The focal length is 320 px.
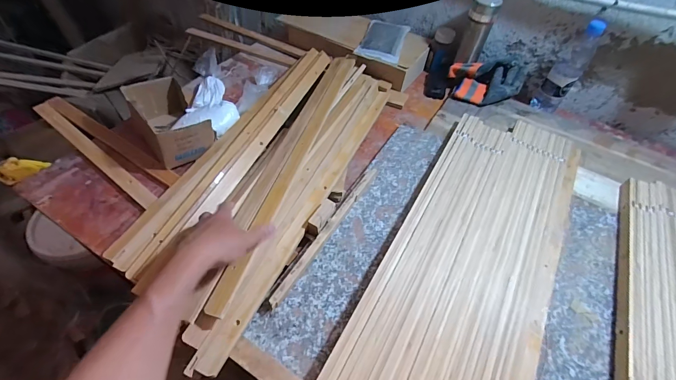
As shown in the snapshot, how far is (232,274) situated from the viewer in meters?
0.476

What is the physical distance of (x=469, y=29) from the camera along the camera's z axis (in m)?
0.783

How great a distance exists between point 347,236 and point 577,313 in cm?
38.2

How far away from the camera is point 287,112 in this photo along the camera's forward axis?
2.410 feet

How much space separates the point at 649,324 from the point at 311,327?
488 mm

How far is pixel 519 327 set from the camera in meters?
0.474

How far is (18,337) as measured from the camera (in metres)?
0.896

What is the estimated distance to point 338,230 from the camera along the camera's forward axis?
0.586 m

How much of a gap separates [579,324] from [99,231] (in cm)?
80.2

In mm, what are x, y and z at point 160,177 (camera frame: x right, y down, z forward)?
(-351, -25, 642)

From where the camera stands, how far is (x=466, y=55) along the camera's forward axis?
84.9 cm

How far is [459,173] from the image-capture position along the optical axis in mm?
633

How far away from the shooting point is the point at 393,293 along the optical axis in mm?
476

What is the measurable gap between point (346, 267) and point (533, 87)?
71.8cm

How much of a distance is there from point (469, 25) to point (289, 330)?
778mm

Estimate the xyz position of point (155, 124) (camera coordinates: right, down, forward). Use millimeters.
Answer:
(-401, -144, 714)

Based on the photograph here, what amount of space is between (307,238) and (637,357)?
497 millimetres

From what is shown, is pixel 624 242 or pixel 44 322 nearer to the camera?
pixel 624 242

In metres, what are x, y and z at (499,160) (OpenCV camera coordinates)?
(0.331, -0.061, 0.666)

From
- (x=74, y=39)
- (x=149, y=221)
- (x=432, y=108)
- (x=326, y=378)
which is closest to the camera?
(x=326, y=378)

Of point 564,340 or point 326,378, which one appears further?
point 564,340

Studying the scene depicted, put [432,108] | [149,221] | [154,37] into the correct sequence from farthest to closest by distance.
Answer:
[154,37], [432,108], [149,221]

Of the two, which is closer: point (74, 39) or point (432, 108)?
point (432, 108)
